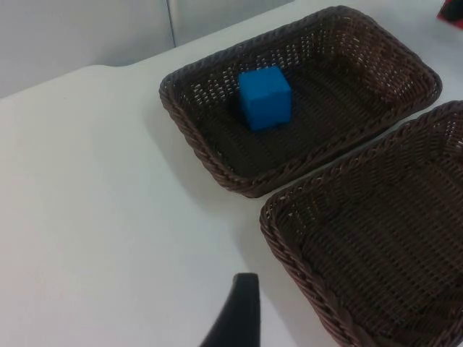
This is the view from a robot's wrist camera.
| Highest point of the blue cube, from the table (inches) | 2.8 |
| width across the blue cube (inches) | 2.3 |
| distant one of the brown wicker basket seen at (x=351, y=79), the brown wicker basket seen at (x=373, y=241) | brown wicker basket seen at (x=351, y=79) |
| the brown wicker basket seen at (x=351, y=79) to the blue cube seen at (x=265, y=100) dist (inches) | 5.9 |
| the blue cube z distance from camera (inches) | 19.9 |
